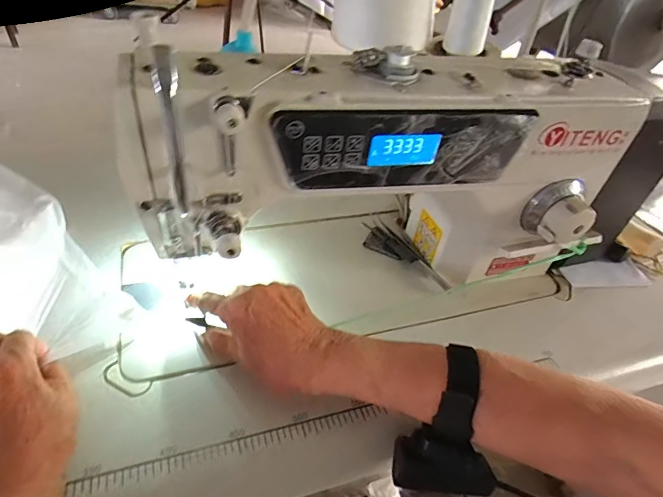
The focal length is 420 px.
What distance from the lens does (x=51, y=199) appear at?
399mm

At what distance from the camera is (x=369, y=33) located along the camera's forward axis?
61.7cm

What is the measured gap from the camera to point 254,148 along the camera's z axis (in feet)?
0.943

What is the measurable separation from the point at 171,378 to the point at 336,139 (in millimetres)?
234

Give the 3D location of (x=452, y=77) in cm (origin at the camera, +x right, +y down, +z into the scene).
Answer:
(9.3, -13.2, 32.8)

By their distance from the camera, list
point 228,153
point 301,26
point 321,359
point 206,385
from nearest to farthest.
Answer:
1. point 228,153
2. point 321,359
3. point 206,385
4. point 301,26

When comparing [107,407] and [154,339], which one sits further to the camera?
[154,339]

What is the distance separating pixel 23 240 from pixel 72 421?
0.171 meters

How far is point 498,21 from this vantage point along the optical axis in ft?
3.074

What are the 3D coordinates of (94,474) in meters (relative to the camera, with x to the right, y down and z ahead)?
(-0.163, 0.155, 0.285)

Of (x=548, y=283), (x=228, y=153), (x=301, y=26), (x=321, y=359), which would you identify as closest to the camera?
(x=228, y=153)

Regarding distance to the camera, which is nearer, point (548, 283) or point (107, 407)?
point (107, 407)

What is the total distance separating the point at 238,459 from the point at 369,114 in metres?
0.265

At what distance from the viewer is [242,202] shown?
31.7cm

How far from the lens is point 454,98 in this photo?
1.024 feet

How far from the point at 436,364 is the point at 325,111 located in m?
0.195

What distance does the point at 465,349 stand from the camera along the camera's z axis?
321 millimetres

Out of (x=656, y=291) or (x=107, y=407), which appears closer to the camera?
(x=107, y=407)

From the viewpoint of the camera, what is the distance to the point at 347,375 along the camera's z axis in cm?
30.8

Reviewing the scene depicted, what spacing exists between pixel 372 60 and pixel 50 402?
32.6 cm

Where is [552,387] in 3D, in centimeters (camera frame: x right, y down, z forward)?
(14.7, 9.3, 28.4)

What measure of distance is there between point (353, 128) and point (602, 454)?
260 millimetres

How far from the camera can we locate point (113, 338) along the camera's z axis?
0.367 m
